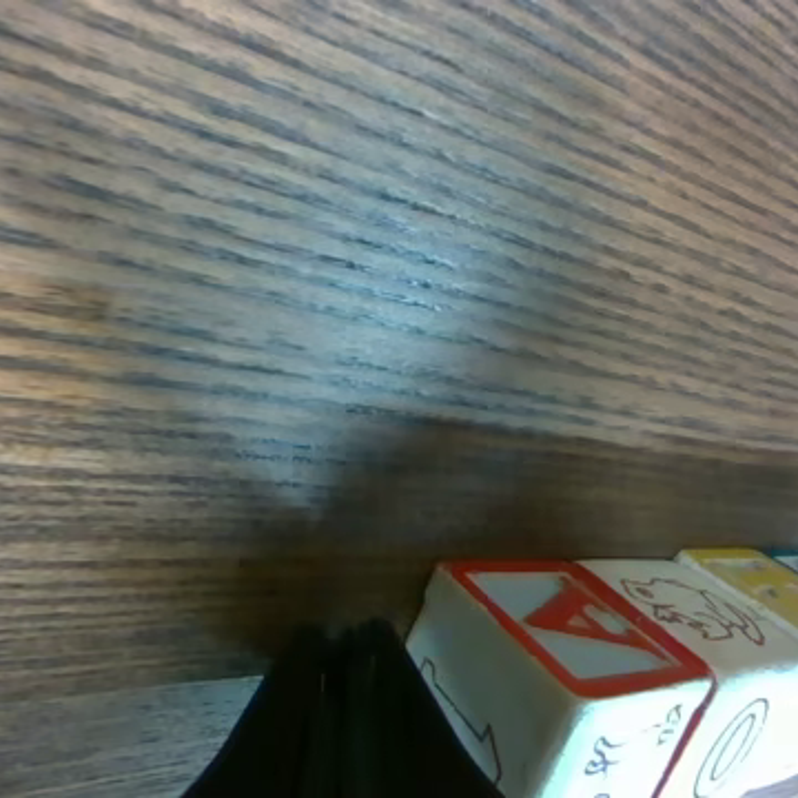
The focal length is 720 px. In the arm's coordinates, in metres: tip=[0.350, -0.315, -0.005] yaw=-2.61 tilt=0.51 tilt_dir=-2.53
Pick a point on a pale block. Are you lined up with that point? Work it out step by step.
Pale block: pixel (570, 688)
Going straight down, the gripper lands at: (324, 629)
Offset right in the picture ≈ 0.019 m
Offset up in the picture ≈ 0.004 m
Picture right, in the arm's axes = (cos(yaw), sin(yaw)) = (cos(-2.61), sin(-2.61)) = (-0.862, -0.507)
Picture up, in the arm's axes = (-sin(yaw), cos(yaw)) = (0.507, -0.862)
Move = offset right · picture right + offset up · picture up = 0.019 · (-0.862, -0.507) + 0.004 · (0.507, -0.862) = (-0.014, -0.013) m
Target = tip + move = (0.350, -0.315) + (-0.014, -0.013) = (0.336, -0.328) m
Distance to move = √((-0.014)² + (-0.013)²) = 0.019 m
Lined up (within 0.02 m)? 0.019 < 0.02, so yes
